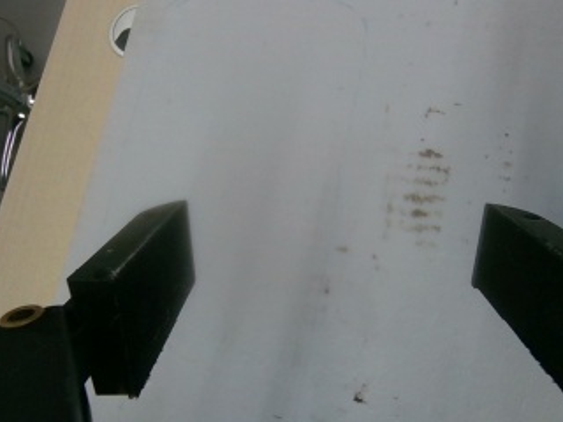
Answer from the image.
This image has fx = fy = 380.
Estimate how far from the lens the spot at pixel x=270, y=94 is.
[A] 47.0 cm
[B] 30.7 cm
[B]
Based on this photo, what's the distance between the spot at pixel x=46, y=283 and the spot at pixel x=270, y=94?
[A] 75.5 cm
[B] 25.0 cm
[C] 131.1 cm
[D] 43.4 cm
[B]
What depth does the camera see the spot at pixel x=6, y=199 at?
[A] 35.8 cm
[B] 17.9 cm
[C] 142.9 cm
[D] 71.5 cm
[A]
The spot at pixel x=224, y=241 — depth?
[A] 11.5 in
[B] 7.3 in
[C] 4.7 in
[A]
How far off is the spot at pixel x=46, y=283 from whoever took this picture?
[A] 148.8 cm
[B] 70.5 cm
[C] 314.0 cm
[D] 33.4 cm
[D]
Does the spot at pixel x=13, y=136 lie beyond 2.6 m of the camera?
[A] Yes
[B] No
[B]
